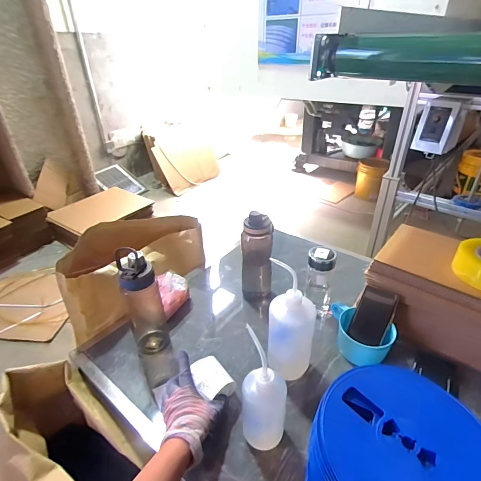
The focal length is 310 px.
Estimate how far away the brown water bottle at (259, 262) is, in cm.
77.7
